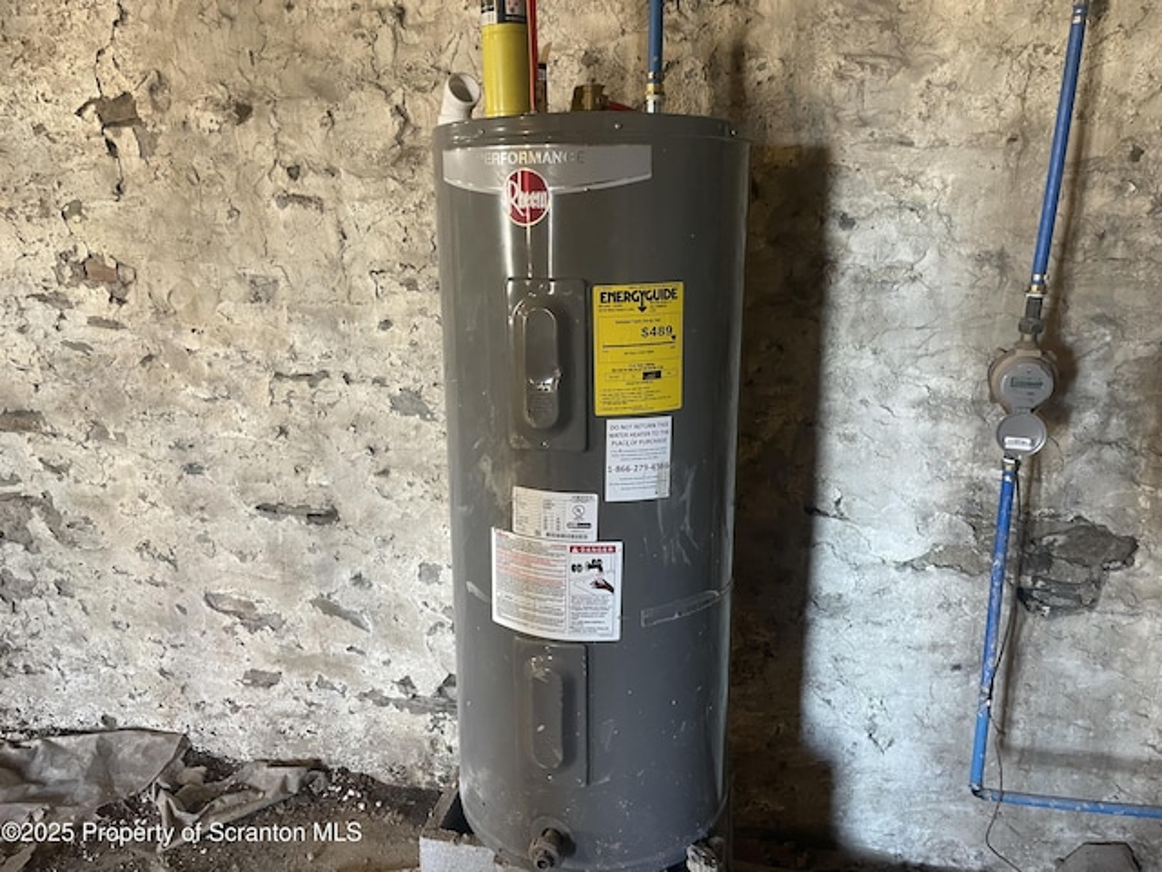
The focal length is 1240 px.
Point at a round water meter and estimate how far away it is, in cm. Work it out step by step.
Pixel: (1023, 380)
Endpoints: (992, 389), (1053, 369)
Size in pixels = sqrt((1053 - 992)^2 + (389 - 369)^2) = 64 px
Actual size: about 10.5 cm
Distance = focal length * actual size / size in pixels = 1240 * 10.5 / 64 = 203.4 cm
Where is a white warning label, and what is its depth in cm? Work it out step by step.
Pixel: (556, 587)
Endpoints: (492, 569), (620, 605)
Size in pixels = sqrt((620 - 492)^2 + (605 - 569)^2) = 133 px
Actual size: about 20.0 cm
Distance = focal length * actual size / size in pixels = 1240 * 20.0 / 133 = 186.5 cm
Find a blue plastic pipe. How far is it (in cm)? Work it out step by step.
Pixel: (992, 622)
Endpoints: (974, 792), (1010, 458)
Size in pixels = sqrt((1010 - 974)^2 + (792 - 458)^2) = 336 px
Actual size: about 58.7 cm
Distance = focal length * actual size / size in pixels = 1240 * 58.7 / 336 = 216.6 cm
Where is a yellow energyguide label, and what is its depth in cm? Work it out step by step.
Pixel: (638, 347)
Endpoints: (634, 413), (641, 286)
Size in pixels = sqrt((641 - 634)^2 + (413 - 286)^2) = 127 px
Actual size: about 18.2 cm
Distance = focal length * actual size / size in pixels = 1240 * 18.2 / 127 = 177.7 cm
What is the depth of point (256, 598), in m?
2.614
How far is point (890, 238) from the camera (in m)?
2.108
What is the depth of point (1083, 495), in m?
2.144
